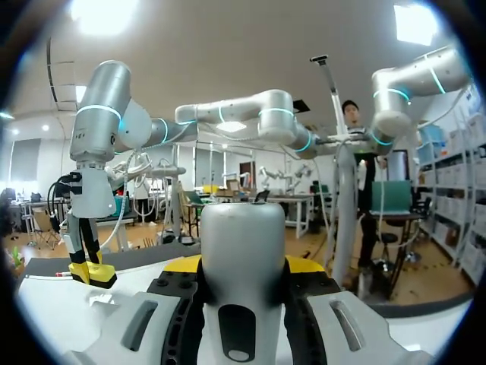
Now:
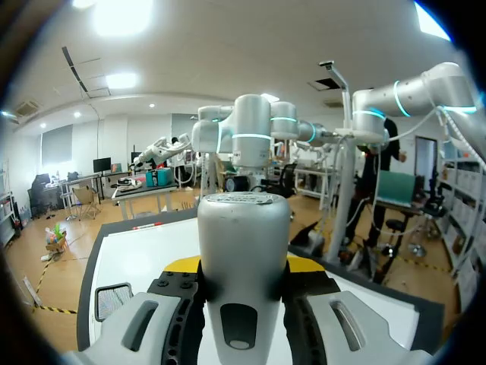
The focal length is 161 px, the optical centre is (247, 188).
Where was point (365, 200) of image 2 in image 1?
[362, 216]
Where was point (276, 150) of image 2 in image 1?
[242, 181]
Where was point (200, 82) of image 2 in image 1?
[167, 105]
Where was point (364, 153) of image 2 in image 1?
[363, 162]
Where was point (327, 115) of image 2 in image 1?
hidden
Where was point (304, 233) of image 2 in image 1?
hidden
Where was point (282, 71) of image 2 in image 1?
[251, 93]
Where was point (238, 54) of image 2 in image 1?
[209, 72]
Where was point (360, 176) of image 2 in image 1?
[361, 186]
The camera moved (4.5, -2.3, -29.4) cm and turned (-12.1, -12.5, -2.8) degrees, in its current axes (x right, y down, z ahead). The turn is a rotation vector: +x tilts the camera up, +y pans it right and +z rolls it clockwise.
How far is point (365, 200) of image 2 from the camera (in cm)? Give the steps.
In image 1: (362, 216)
Lens distortion: too large to triangulate
Depth ≈ 104.4 cm
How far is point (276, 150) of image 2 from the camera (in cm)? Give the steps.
In image 1: (242, 181)
Lens distortion: small
With the camera's turn undone = (242, 181) rotated by (12.1, 12.5, 2.8) degrees = (279, 146)
Shift in y = 146 - 150 = -4 px, too small to triangulate
Depth ≈ 540.9 cm
